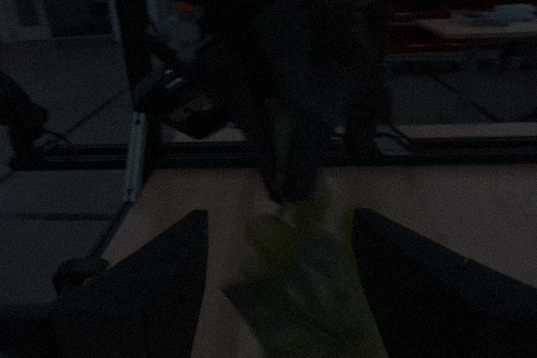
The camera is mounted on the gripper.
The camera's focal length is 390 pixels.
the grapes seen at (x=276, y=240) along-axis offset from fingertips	3.0 centimeters
